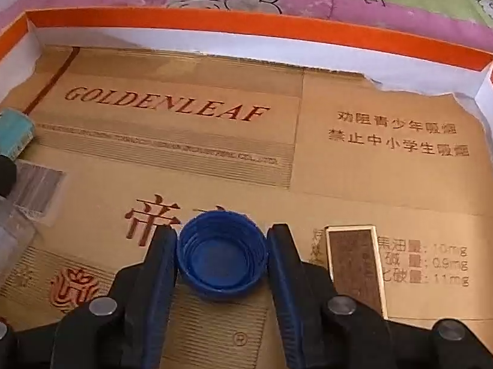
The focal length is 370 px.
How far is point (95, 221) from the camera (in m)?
0.142
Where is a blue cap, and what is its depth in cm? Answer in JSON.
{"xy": [222, 250], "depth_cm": 12.2}
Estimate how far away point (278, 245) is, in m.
0.102
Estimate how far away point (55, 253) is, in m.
0.133
